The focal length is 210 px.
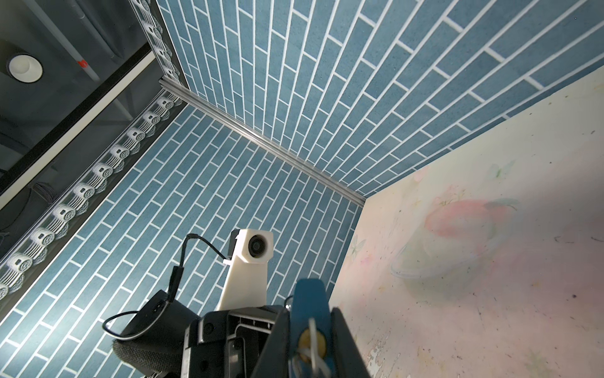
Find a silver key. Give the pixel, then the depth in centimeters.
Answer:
(312,340), 7.1 centimeters

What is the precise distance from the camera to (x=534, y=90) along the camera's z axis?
35.8 cm

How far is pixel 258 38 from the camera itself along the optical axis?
512 mm

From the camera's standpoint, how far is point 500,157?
376mm

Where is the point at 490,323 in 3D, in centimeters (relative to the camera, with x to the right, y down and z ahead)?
(23.2, 14.7, 26.8)

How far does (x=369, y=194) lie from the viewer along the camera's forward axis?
0.887 m

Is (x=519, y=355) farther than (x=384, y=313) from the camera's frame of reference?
No

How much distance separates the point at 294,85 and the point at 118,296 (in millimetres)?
796

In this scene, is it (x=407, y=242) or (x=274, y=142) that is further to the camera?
(x=274, y=142)

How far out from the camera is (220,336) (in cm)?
15.1

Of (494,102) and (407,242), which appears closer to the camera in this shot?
(494,102)

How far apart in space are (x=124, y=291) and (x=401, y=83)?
0.941 m

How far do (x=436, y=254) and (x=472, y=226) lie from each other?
0.078 metres

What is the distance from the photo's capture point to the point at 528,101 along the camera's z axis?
37.2cm

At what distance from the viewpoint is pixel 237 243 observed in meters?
0.200

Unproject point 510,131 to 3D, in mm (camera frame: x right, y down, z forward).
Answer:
(366, -114, 384)

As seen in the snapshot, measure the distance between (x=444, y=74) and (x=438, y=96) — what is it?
46mm

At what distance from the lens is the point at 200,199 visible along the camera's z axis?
0.783 metres
